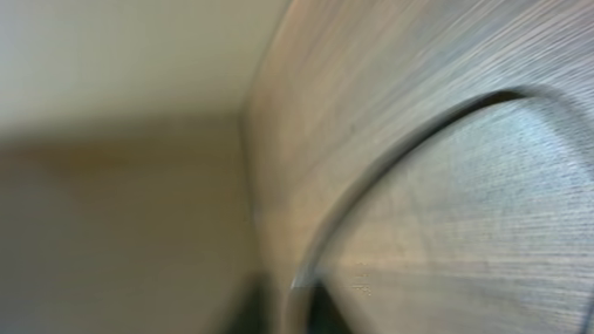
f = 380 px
Give me the depth of point <203, 48>. (in cm) Round it. Leave out the unit.
Answer:
66
Give me the depth of point <212, 224>. (in cm) Round it. Leave out the unit.
Answer:
91
Give me the depth of point <520, 7>. (in cm) Round it. Leave out the unit.
Answer:
22
